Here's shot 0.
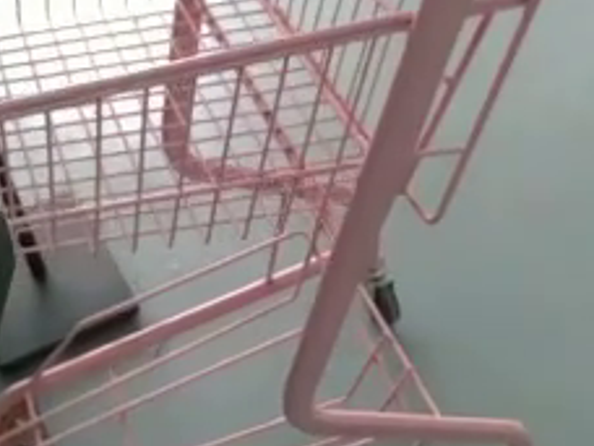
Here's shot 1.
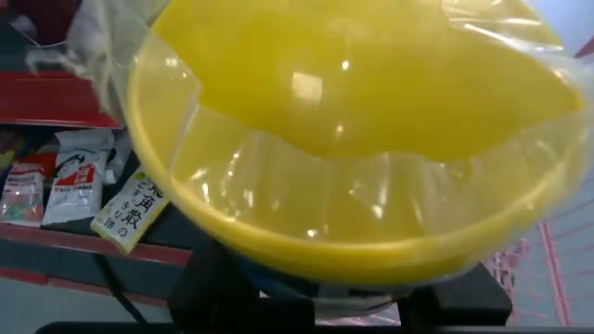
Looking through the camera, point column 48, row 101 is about 0.2 meters away.
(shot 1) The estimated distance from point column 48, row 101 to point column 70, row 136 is 0.6 meters.
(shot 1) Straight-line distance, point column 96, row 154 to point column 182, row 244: 0.3 meters.
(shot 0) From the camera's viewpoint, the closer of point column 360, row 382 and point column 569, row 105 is point column 360, row 382.
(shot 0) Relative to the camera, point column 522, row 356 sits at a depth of 1.2 meters.
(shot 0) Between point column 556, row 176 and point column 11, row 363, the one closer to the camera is point column 11, row 363.
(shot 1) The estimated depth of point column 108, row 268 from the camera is 1.0 meters.
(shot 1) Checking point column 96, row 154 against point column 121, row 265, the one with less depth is point column 96, row 154.
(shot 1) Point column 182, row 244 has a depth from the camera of 0.6 meters.
